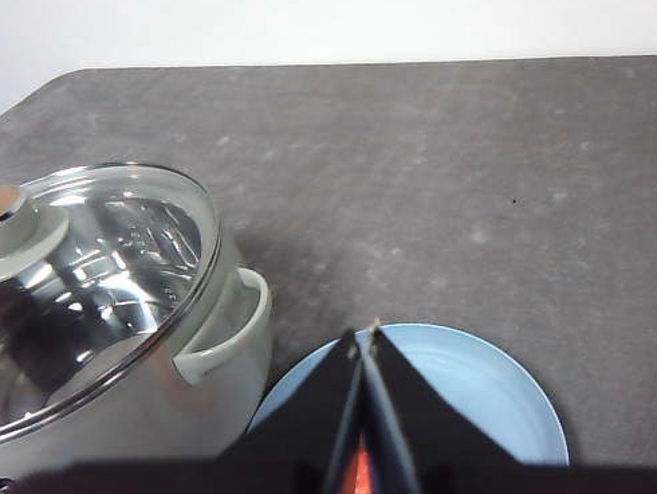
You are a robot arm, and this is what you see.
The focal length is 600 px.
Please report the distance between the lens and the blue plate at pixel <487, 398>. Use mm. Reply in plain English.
From the lens, the blue plate at pixel <487, 398> is about 402 mm away.
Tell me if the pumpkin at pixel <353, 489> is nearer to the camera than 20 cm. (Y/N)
Y
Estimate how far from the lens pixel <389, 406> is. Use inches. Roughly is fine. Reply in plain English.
Pixel <389, 406> is at a depth of 4 in.
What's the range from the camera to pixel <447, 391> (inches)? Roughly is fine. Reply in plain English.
From where the picture was taken, pixel <447, 391> is about 16 in away.
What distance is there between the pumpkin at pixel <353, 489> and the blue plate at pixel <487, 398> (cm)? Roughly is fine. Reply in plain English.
A string stretched from the pumpkin at pixel <353, 489> to the blue plate at pixel <487, 398> would measure 32 cm.
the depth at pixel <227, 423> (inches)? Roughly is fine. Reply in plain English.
Measured from the camera, pixel <227, 423> is 15 in away.
